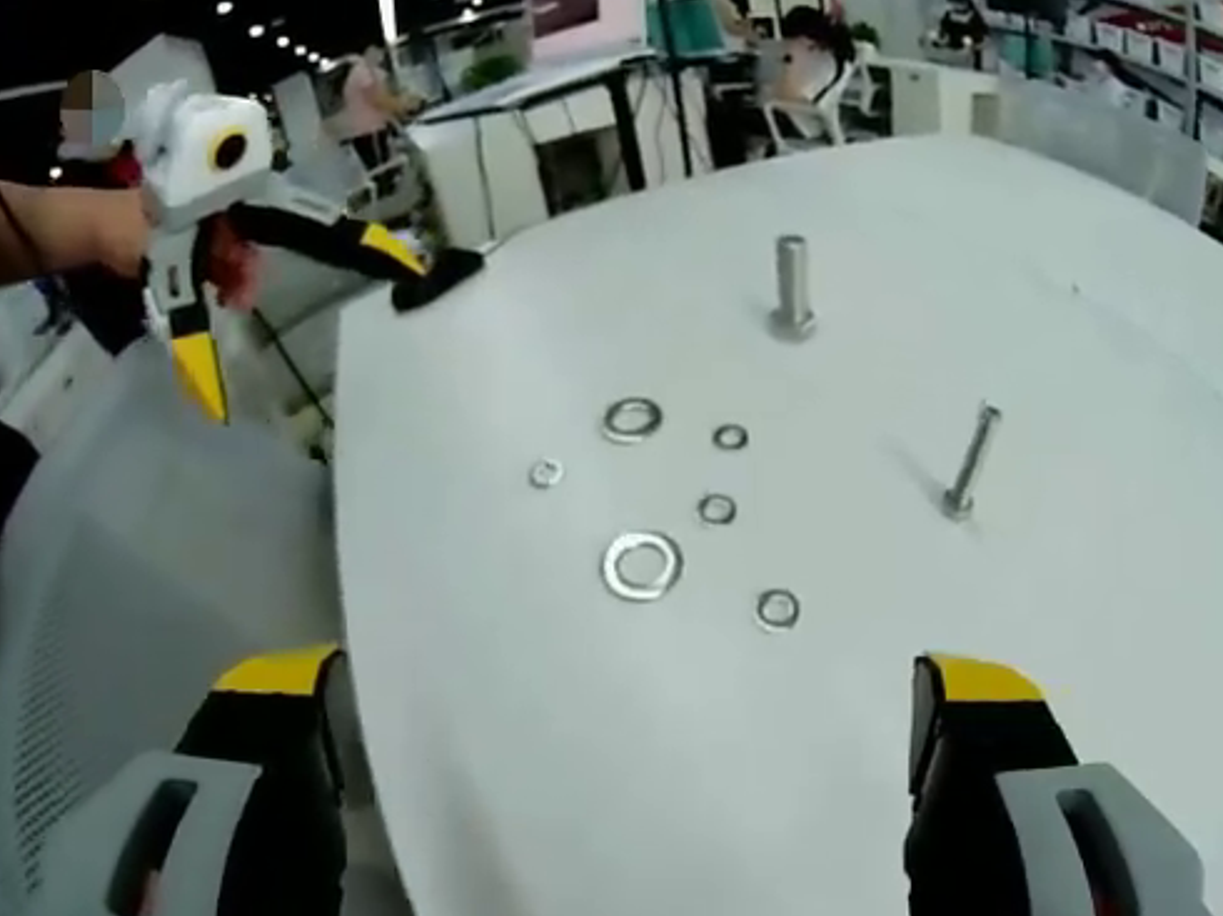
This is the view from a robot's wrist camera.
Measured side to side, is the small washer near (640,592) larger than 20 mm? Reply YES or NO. YES.
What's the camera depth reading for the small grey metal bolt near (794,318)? Estimated at 313 mm.
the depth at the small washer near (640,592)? It's roughly 211 mm from the lens.
